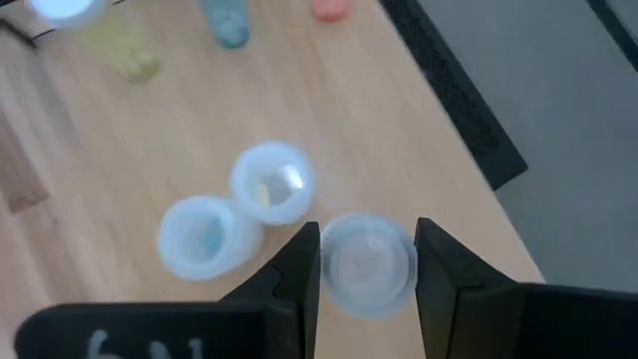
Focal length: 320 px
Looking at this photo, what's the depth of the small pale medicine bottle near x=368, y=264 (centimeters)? That's 9.0 cm.
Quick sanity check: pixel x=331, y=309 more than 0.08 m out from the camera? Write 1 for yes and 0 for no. 1
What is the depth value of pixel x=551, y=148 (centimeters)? Pixel x=551, y=148 sits about 106.9 cm away.
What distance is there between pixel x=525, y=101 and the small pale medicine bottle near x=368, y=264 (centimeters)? Just about 125.6 cm.
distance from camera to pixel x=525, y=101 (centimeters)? It's 109.7 cm away.
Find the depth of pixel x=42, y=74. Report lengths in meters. I'd say 0.348 m.
